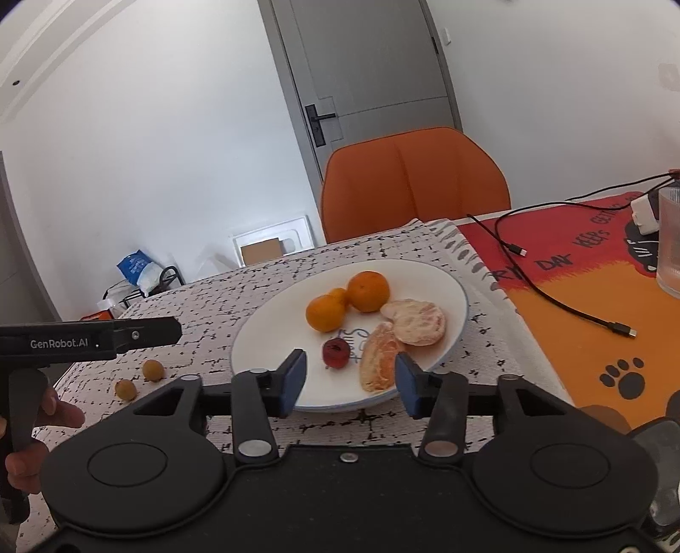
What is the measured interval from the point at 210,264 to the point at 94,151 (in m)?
1.25

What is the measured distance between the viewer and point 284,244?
5.914 feet

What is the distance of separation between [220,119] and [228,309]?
154.1cm

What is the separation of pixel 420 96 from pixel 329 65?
0.51 m

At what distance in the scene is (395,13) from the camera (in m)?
1.25

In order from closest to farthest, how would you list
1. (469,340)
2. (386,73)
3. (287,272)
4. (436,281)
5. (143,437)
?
(143,437) < (469,340) < (436,281) < (287,272) < (386,73)

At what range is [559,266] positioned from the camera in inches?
12.41

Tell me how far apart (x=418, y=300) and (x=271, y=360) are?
0.15 m

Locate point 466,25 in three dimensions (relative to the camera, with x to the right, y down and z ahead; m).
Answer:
(0.508, -1.106, 0.972)

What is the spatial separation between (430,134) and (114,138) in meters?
1.97

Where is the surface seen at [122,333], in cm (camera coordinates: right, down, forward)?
(-13.9, 3.2, 15.6)

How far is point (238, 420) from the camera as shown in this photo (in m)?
0.07

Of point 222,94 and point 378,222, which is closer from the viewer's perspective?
point 378,222

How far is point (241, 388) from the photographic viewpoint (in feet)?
0.27

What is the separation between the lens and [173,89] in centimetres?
141.0

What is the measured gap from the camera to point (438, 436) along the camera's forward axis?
0.06m

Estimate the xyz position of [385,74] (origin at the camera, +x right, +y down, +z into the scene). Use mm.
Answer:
(191, -1093, 1417)

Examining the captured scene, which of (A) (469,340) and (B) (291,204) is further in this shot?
(B) (291,204)

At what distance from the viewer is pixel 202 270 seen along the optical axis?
1.71 metres

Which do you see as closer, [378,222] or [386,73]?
[378,222]

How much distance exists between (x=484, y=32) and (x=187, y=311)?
1.35m

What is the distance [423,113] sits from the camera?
4.955 feet

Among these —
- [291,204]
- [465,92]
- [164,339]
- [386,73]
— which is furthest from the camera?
[291,204]
